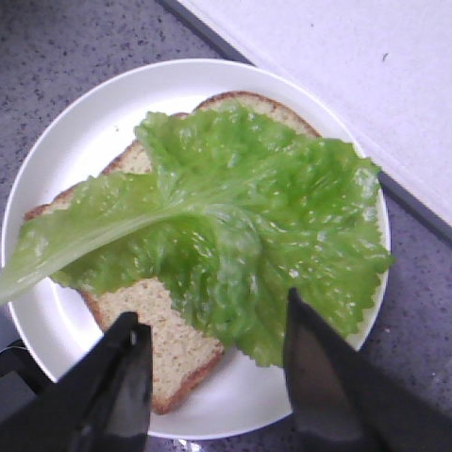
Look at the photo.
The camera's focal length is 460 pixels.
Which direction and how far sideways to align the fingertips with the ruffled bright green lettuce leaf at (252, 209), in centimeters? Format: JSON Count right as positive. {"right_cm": 1.6}
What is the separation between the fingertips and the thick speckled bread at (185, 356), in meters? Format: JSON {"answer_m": 0.096}
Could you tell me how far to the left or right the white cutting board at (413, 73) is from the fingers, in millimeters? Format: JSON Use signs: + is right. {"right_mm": 109}
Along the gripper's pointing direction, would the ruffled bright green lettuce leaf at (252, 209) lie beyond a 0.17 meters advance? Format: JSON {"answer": false}
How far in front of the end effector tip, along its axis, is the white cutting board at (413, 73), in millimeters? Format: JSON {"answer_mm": 171}
